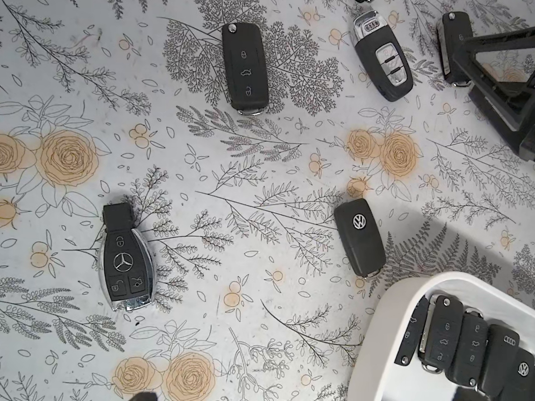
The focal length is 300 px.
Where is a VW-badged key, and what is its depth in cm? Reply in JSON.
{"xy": [359, 237], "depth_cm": 27.0}
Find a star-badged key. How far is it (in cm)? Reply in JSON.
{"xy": [124, 259], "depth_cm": 22.0}
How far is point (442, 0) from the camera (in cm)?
32.3
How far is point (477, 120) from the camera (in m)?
0.330
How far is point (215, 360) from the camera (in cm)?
25.0
